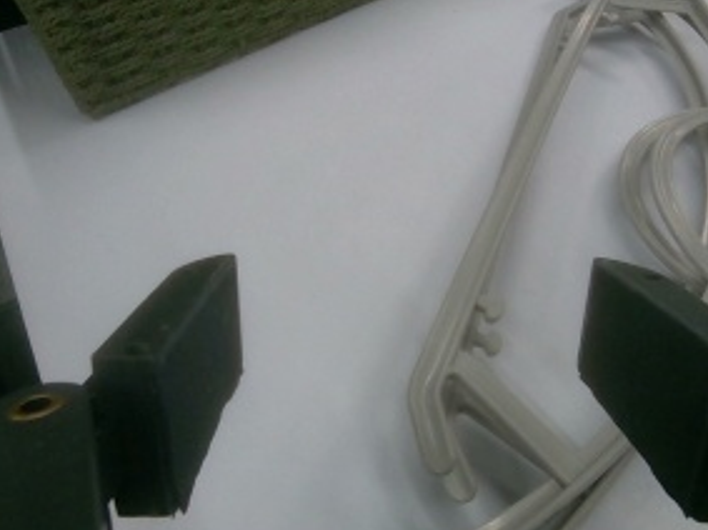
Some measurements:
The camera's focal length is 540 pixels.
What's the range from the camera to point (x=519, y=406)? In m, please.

0.174 meters

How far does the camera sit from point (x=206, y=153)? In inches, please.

12.5 inches

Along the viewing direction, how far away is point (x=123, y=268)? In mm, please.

270 millimeters

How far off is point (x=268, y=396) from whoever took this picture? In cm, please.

21.8 centimeters

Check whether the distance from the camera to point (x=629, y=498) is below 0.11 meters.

Nope

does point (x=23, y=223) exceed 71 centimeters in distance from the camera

Nope

